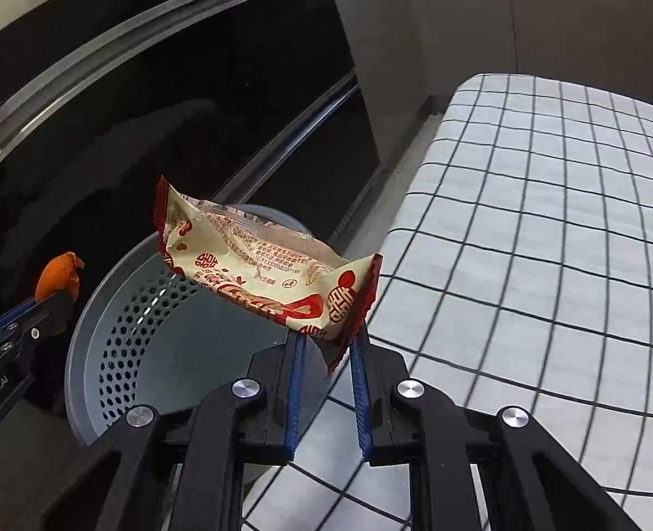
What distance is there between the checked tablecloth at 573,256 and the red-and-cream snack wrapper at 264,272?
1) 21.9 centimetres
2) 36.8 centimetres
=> 1) 21.9 centimetres
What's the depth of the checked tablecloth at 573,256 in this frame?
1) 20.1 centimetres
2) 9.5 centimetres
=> 1) 20.1 centimetres
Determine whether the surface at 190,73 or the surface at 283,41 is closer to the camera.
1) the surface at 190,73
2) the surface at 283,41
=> 1) the surface at 190,73
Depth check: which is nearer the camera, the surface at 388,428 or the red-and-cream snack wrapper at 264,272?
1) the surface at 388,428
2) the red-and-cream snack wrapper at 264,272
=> 1) the surface at 388,428
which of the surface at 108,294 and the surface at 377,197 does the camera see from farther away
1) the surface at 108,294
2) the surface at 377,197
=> 2) the surface at 377,197
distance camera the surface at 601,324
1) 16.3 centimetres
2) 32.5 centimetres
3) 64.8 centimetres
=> 1) 16.3 centimetres
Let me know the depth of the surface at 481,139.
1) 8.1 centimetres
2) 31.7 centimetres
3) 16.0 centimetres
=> 2) 31.7 centimetres
